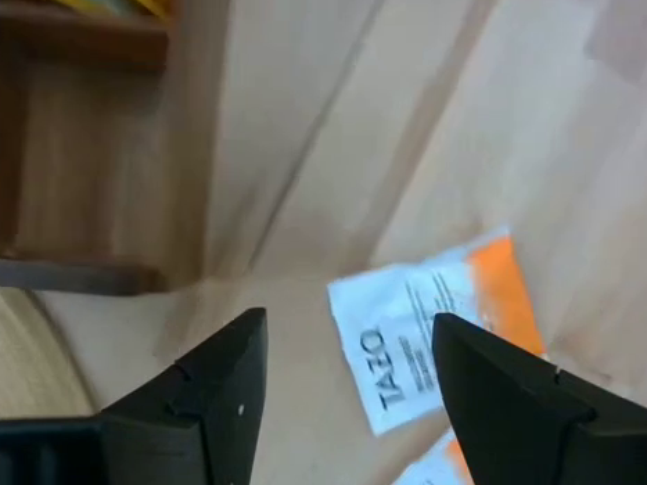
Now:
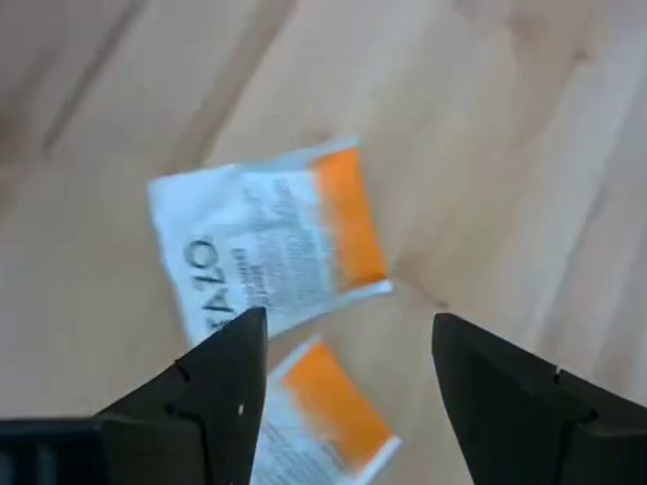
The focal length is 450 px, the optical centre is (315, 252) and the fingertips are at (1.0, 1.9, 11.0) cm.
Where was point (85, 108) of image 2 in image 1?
[276, 228]
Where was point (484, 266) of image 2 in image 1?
out of view
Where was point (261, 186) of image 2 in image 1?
[421, 281]
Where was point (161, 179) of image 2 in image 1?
[337, 281]
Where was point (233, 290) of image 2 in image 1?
[399, 371]
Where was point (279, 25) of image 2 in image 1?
[433, 124]
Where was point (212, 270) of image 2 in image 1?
[381, 355]
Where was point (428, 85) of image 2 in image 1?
[586, 159]
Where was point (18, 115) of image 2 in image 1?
[234, 240]
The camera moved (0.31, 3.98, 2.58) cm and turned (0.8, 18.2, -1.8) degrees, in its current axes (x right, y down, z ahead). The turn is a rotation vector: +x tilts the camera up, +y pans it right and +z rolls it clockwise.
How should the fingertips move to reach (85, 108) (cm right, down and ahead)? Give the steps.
Same point in image 1: (276, 228)
Lens distortion: small
Without the rotation = (276, 228) rotated by (-0.8, -18.2, 1.8) degrees = (123, 229)
Disparity in y = 229 − 108 = 121 px
Pixels from centre = 229 − 252 = -23 px
Depth = (focal length × move down − pixels from centre × move ahead) ÷ disparity = (450 × 3.98 − (-23) × 2.58) ÷ 121 = (1791 − (-59.34)) ÷ 121 = 1850.34 ÷ 121 = 15.3 cm
Right of the camera = (x − centre x) × depth ÷ focal length = (85 − 315) × 15.3 ÷ 450 = -7.8 cm
Down from the camera = (y − centre y) × depth ÷ focal length = (108 − 252) × 15.3 ÷ 450 = -4.9 cm
From the fingertips = (right, down, depth) − fingertips = (-7.8, -4.9, 15.3) − (1.0, 1.9, 11.0) = (-8.8, -6.8, 4.3) cm
If I closed now, would that point be between the fingertips? no
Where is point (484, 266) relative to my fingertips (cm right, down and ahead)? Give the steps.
Same point in image 1: out of view, so can't triangulate
Depth ≈ 21.4 cm
Right of the camera = (x − centre x) × depth ÷ focal length = (484 − 315) × 21.4 ÷ 450 = 8.0 cm
Down from the camera = (y − centre y) × depth ÷ focal length = (266 − 252) × 21.4 ÷ 450 = 0.7 cm
From the fingertips = (right, down, depth) − fingertips = (8.0, 0.7, 21.4) − (1.0, 1.9, 11.0) = (7.0, -1.2, 10.4) cm
If I closed now, would that point be between the fingertips? no
